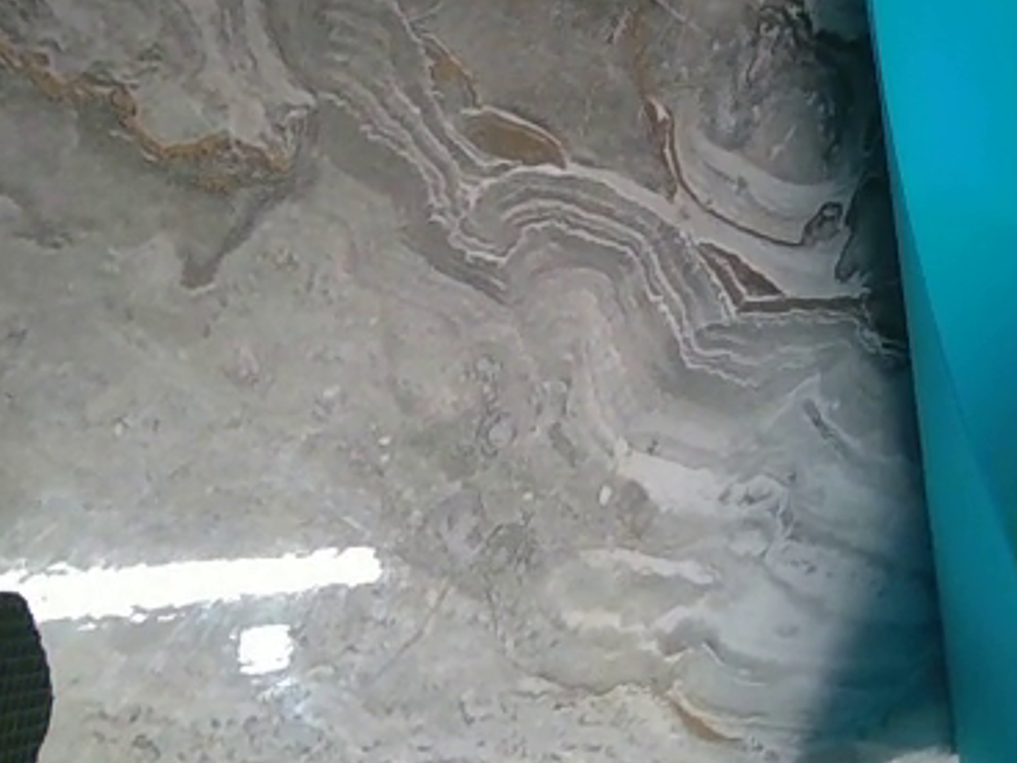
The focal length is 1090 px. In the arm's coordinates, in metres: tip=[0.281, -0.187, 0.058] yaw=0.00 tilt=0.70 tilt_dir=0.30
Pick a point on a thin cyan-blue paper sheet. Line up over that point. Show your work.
Thin cyan-blue paper sheet: pixel (990, 15)
Where the gripper would land: (312, 470)
Offset right in the image ≈ 0.131 m
Offset up in the image ≈ 0.049 m
Image right, in the arm's axes = (cos(yaw), sin(yaw)) = (cos(0.00), sin(0.00)) = (1.000, 0.000)
Image up, in the arm's axes = (-sin(yaw), cos(yaw)) = (0.000, 1.000)
Move = offset right * image right + offset up * image up = 0.131 * (1.000, 0.000) + 0.049 * (0.000, 1.000) = (0.131, 0.049) m
Goal = tip + move = (0.281, -0.187) + (0.131, 0.049) = (0.412, -0.138) m
Length of the move = sqrt(0.131^2 + 0.049^2) = 0.140 m
Already lined up (within 0.02 m)? 0.140 >= 0.02, so no
